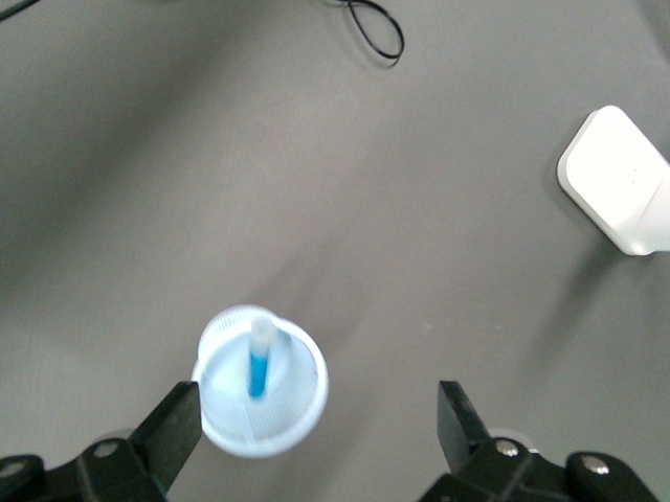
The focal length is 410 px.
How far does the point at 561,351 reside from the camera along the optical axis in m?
0.464

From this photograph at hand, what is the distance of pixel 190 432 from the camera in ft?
0.462

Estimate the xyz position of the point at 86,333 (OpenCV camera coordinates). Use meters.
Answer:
(-0.206, 0.066, 0.329)

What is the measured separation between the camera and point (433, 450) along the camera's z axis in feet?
1.367

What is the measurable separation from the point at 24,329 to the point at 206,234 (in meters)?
0.158

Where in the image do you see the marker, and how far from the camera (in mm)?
(257, 362), 303 mm

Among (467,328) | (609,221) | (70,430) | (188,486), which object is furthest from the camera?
(609,221)

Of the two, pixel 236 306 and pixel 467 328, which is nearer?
pixel 236 306

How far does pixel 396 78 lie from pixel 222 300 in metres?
0.277

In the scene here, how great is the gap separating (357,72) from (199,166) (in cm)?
17.9

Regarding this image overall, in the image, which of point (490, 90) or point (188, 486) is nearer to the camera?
point (188, 486)

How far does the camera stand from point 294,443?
377mm

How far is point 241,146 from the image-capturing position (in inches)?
14.41

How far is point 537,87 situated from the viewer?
1.506ft

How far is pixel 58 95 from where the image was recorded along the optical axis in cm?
32.6

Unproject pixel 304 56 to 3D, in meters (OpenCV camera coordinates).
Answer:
(-0.032, -0.186, 0.383)

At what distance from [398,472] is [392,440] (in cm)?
3.4

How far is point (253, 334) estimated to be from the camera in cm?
26.5

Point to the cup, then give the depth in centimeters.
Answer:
(261, 395), 35.2 centimeters
